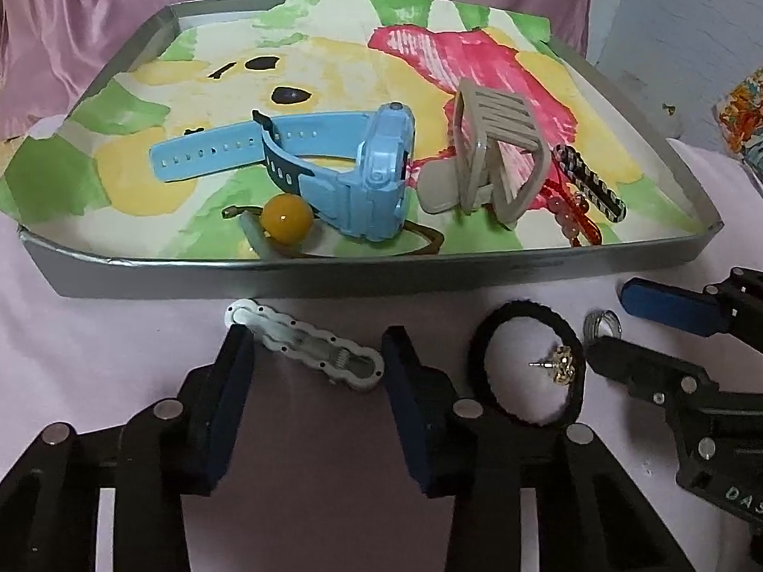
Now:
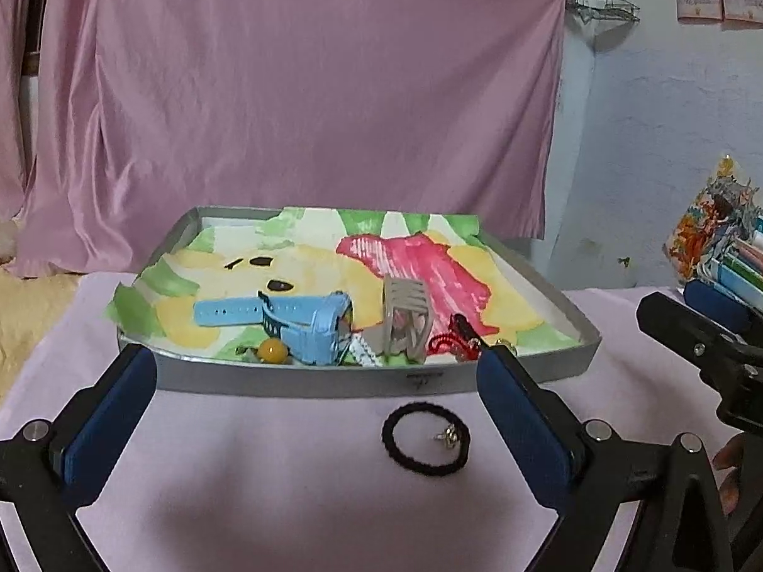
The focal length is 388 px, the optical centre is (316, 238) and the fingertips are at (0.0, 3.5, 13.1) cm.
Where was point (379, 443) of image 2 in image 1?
[464, 376]
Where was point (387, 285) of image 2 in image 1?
[468, 95]
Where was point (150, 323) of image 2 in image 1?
[84, 188]
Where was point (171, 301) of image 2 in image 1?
[123, 141]
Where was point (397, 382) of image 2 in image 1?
[499, 268]
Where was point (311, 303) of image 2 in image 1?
[343, 125]
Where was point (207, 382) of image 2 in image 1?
[167, 286]
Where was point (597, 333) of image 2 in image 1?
[716, 214]
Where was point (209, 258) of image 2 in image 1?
[188, 67]
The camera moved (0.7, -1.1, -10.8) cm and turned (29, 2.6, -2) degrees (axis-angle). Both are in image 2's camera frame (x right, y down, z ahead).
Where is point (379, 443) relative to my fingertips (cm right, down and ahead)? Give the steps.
In image 1: (464, 376)
Lens distortion: noticeable, but triangulation still works here
Corrected for the turn = (464, 376) rotated by (-29, -2.6, 2) degrees = (490, 679)
Parallax in y = 679 − 443 = 236 px
Pixels from centre = 679 − 238 = 441 px
Depth = (focal length × move down − pixels from centre × move ahead) / parallax = (388 × (-1.1) − 441 × (-10.8)) / 236 = (-426.8 − (-4762.8)) / 236 = 4336 / 236 = 18.4 cm
Right of the camera ≈ 3.3 cm
Down from the camera ≈ 11.0 cm
Offset = (right, down, depth) − fingertips = (3.3, 11.0, 18.4) − (0.0, 3.5, 13.1) = (3.3, 7.5, 5.3) cm
If I closed now, would that point be between the fingertips? no
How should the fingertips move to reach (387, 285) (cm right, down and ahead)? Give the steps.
In image 1: (468, 95)
Lens distortion: too large to triangulate
Depth ≈ 25.4 cm
Right of the camera = (x − centre x) × depth / focal length = (387 − 316) × 25.4 / 388 = 4.6 cm
Down from the camera = (y − centre y) × depth / focal length = (285 − 238) × 25.4 / 388 = 3.1 cm
Offset = (right, down, depth) − fingertips = (4.6, 3.1, 25.4) − (0.0, 3.5, 13.1) = (4.6, -0.4, 12.3) cm
If I closed now, would that point be between the fingertips? no
